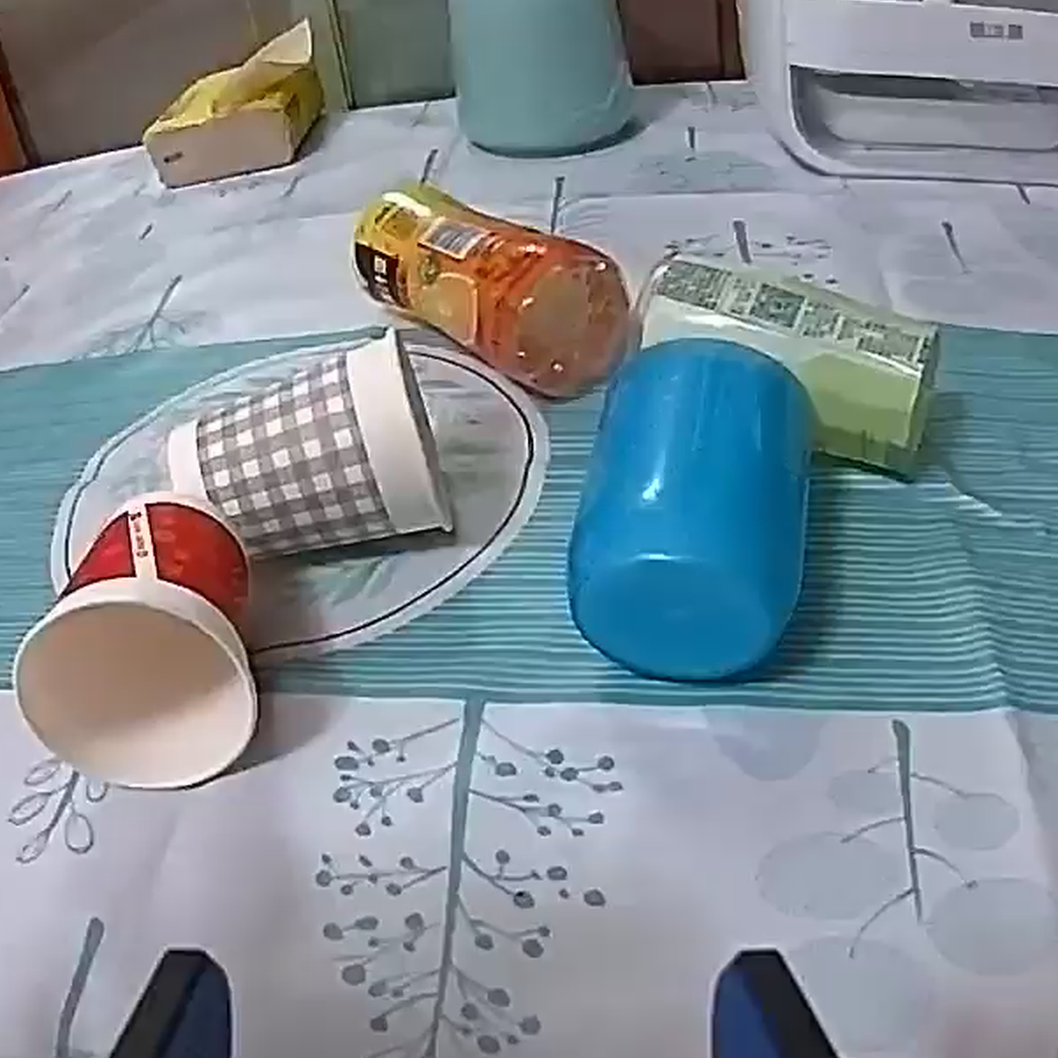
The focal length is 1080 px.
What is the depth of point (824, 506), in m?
0.37
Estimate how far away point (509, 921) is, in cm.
27.9
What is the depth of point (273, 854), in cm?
30.3
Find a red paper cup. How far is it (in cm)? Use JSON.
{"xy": [152, 645], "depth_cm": 29.8}
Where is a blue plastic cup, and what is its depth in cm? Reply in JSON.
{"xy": [685, 520], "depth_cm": 29.2}
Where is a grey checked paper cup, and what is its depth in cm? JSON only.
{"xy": [319, 458], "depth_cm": 34.2}
